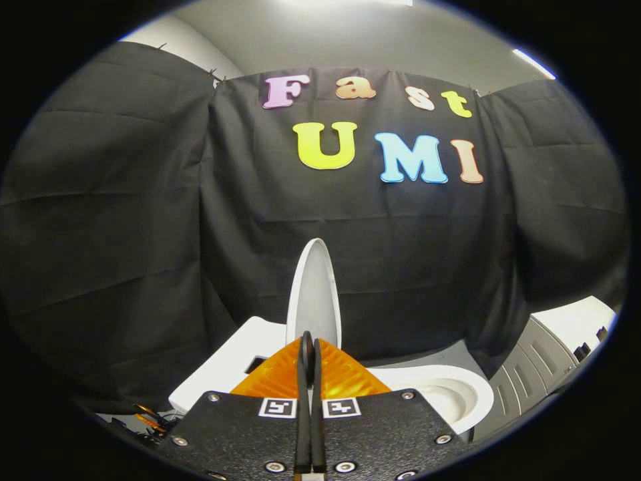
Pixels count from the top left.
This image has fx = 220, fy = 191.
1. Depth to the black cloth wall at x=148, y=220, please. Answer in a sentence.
From where the picture was taken, the black cloth wall at x=148, y=220 is about 73.2 centimeters away.
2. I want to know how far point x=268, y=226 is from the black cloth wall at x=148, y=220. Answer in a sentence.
The 3D distance between point x=268, y=226 and the black cloth wall at x=148, y=220 comes to 57.5 centimeters.
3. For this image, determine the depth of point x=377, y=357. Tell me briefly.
Point x=377, y=357 sits 105.5 centimeters from the camera.
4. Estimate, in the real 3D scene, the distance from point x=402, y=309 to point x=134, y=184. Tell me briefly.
The 3D distance between point x=402, y=309 and point x=134, y=184 comes to 142.3 centimeters.
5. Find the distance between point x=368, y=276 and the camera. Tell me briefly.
The camera sees point x=368, y=276 at a depth of 100.5 centimeters.
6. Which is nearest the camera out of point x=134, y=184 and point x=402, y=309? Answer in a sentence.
Comparing how far point x=134, y=184 and point x=402, y=309 are from the camera, the nearer is point x=134, y=184.
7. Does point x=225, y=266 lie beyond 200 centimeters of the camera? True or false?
false
